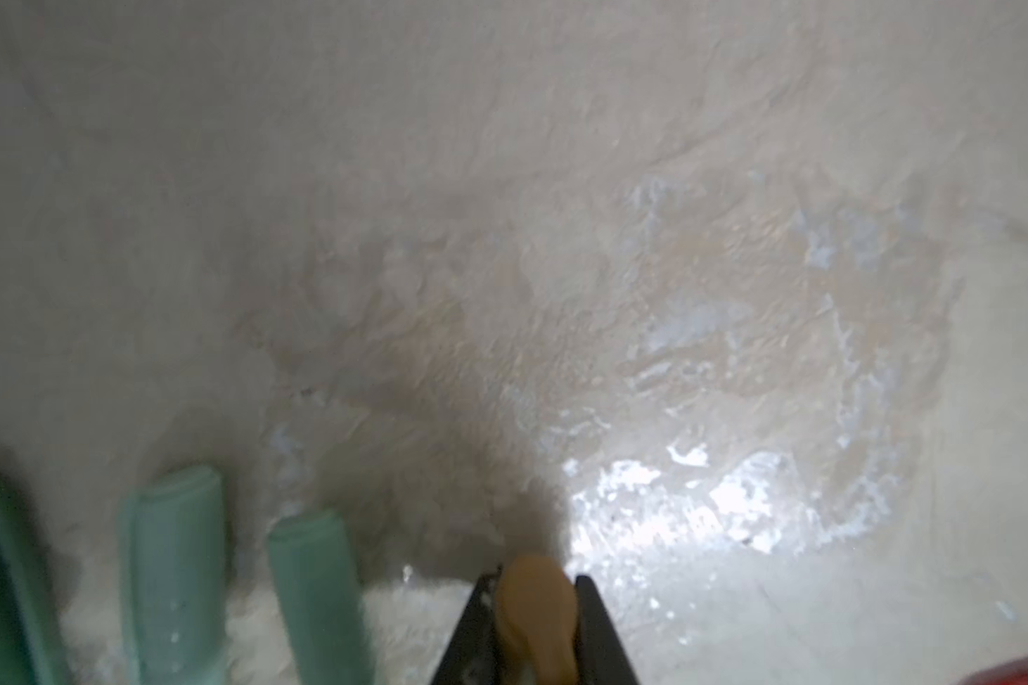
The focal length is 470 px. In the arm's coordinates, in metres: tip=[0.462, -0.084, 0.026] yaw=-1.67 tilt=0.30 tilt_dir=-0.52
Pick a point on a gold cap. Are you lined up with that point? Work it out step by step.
Gold cap: pixel (534, 645)
Spot straight below the gripper: (530, 607)
Error right in the image: about -0.002 m
Error up in the image: about 0.013 m, after correcting for the viewing angle (in raw pixels, the point is below the landing spot)
Image right, in the arm's axes = (cos(yaw), sin(yaw)) = (cos(-1.67), sin(-1.67)) = (-0.099, -0.995)
Image up, in the arm's axes = (-sin(yaw), cos(yaw)) = (0.995, -0.099)
Move = error right * image right + error up * image up = -0.002 * (-0.099, -0.995) + 0.013 * (0.995, -0.099) = (0.013, 0.001) m
Target = tip + move = (0.462, -0.084) + (0.013, 0.001) = (0.475, -0.083) m
Distance to move = sqrt(0.013^2 + 0.001^2) = 0.013 m
Lined up (within 0.02 m)? 0.013 < 0.02, so yes
